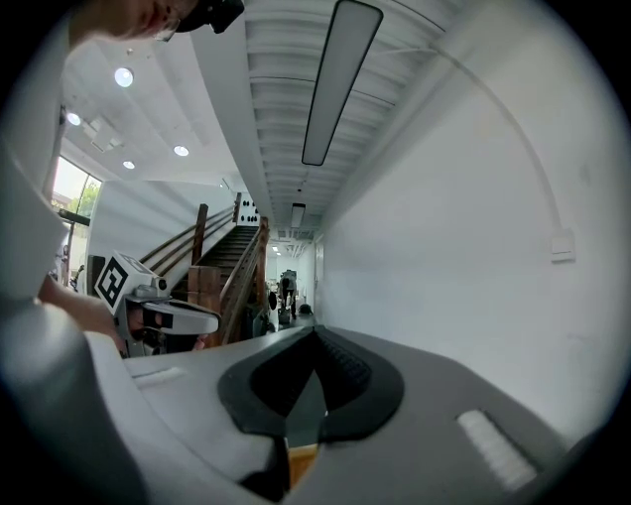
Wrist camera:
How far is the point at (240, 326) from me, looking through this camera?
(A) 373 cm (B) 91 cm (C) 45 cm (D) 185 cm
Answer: D
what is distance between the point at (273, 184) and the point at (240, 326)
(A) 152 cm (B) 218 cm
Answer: B
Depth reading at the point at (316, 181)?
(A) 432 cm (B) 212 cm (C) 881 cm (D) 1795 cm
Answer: B
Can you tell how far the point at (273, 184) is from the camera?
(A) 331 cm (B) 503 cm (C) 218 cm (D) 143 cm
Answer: C
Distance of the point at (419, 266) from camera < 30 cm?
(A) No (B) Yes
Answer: A
